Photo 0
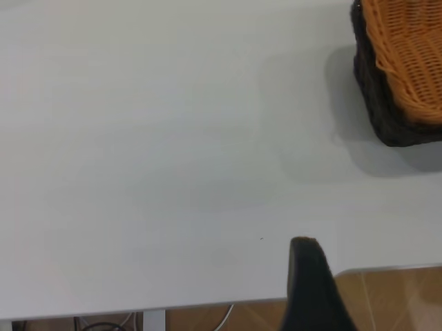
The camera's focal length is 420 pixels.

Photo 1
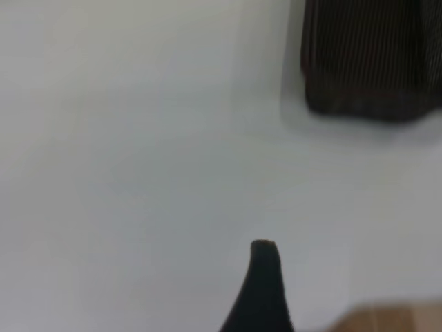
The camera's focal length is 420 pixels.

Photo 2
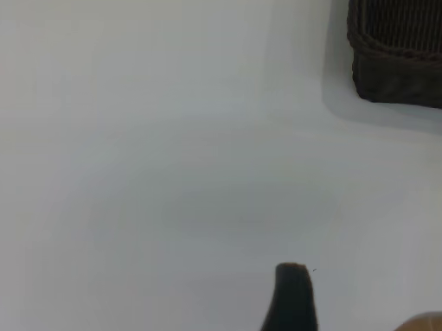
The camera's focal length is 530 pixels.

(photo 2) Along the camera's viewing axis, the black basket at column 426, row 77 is 0.474 m out.
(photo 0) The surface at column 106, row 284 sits 0.459 m from the camera.
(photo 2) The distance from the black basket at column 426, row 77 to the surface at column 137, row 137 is 0.283 m.
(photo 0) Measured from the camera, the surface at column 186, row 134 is 0.539 m away.
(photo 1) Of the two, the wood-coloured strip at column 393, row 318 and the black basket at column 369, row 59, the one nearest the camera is the wood-coloured strip.
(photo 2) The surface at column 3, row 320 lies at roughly 0.464 m from the camera.
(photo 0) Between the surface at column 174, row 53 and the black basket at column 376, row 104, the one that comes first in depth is the black basket at column 376, row 104.
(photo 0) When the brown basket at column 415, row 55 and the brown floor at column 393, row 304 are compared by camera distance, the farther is the brown floor.
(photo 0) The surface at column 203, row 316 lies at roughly 1.404 m from the camera.
